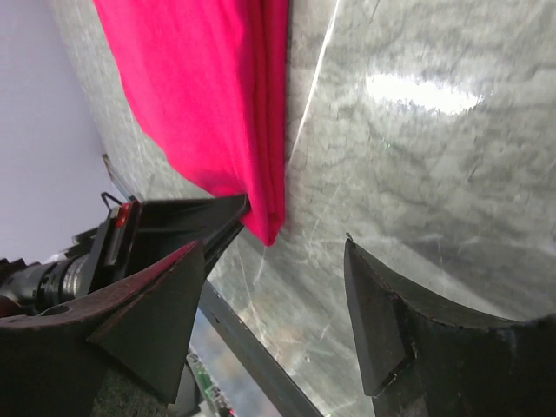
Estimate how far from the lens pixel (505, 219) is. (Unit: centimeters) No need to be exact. 11 centimeters
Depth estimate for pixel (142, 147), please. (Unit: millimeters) 470 millimeters
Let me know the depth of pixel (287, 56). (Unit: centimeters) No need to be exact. 16 centimeters
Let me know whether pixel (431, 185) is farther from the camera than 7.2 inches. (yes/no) no
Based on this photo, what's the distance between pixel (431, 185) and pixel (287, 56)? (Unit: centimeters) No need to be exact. 9 centimeters
